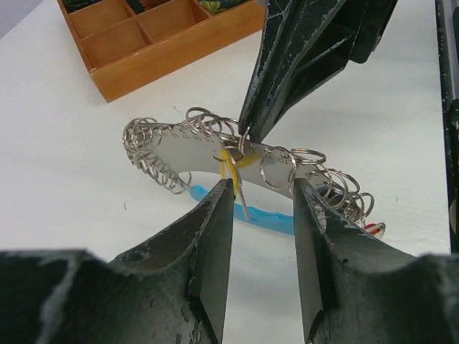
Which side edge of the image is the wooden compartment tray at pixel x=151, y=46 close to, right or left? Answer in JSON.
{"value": "left"}
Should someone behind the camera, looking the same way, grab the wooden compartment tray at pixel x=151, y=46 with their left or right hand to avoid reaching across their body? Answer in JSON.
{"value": "left"}
